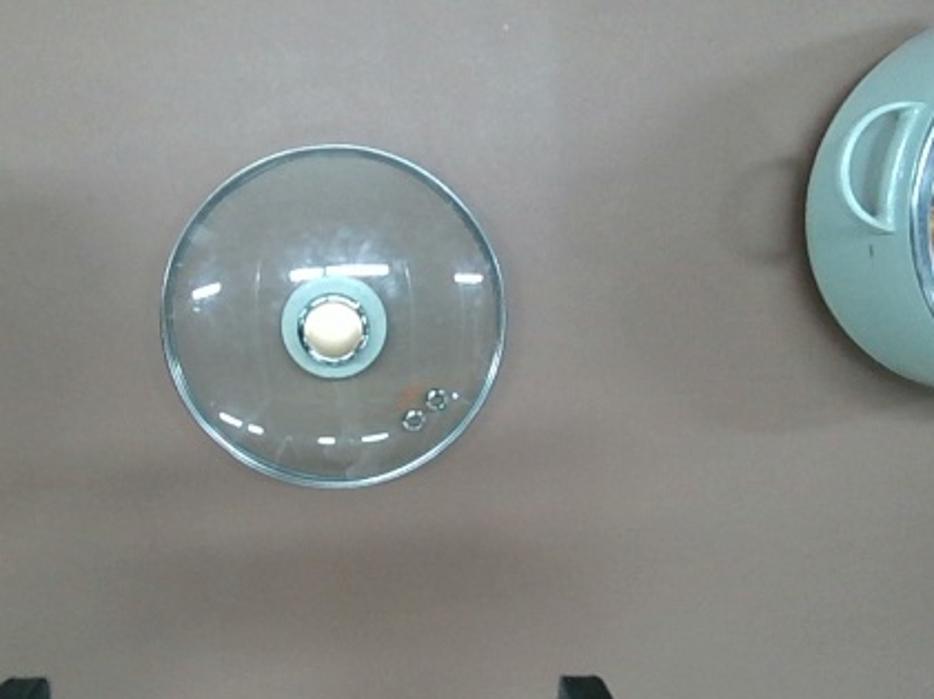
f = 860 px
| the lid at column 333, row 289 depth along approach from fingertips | 0.41 metres. |
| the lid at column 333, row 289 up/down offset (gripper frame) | Up by 0.08 metres. |
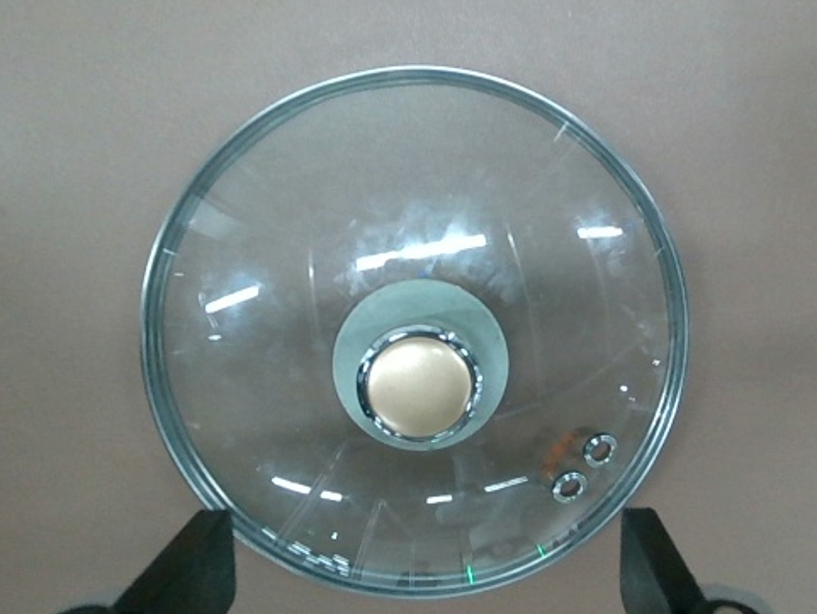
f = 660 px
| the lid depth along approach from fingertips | 0.09 metres. |
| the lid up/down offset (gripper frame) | Up by 0.04 metres. |
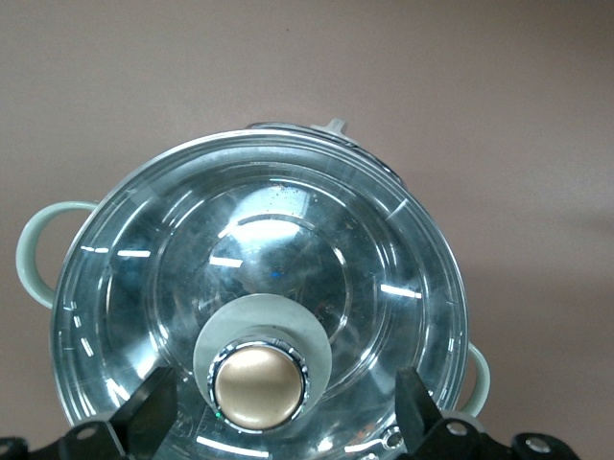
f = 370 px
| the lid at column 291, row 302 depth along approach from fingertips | 0.03 metres. |
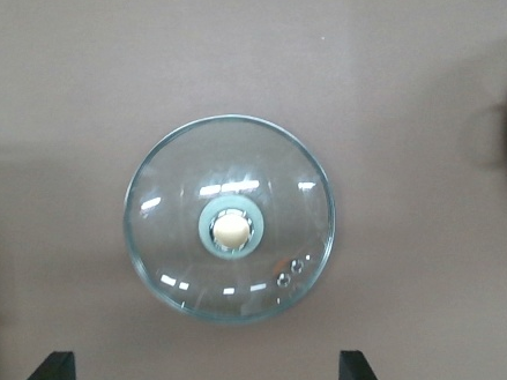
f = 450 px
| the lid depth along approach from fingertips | 0.29 metres. |
